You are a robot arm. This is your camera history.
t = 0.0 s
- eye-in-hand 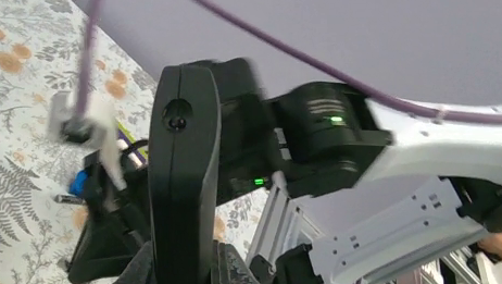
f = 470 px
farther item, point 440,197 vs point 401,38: Point 401,38
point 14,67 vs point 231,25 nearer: Point 14,67
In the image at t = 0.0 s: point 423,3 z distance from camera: 767 millimetres
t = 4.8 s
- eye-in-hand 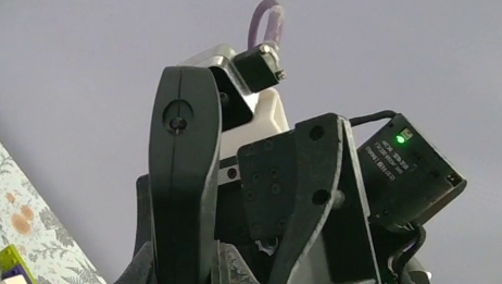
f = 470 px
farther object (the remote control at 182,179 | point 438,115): Point 438,115
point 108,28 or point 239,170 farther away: Point 108,28
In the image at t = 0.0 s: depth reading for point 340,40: 815 millimetres
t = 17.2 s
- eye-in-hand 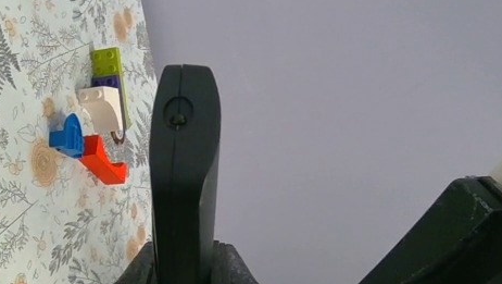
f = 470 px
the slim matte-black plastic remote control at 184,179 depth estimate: 84 millimetres
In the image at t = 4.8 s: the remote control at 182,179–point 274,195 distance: 155 millimetres
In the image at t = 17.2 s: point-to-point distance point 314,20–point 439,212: 588 millimetres
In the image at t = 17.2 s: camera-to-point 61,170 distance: 450 millimetres
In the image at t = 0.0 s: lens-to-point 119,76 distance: 815 millimetres
